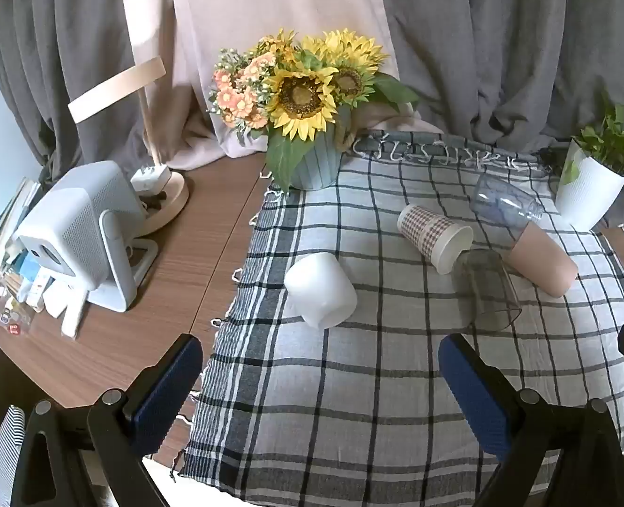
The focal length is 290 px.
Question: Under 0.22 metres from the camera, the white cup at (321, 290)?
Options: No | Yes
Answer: No

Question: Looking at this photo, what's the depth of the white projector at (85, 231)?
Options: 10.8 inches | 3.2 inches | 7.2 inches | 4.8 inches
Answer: 10.8 inches

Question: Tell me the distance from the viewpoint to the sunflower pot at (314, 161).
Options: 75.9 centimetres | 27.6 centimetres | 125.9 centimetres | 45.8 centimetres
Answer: 45.8 centimetres

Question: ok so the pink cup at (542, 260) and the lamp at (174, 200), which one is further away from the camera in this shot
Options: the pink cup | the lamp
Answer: the lamp

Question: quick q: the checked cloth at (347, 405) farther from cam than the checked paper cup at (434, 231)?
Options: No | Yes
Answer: No

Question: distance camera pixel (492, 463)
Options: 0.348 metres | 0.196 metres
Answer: 0.196 metres

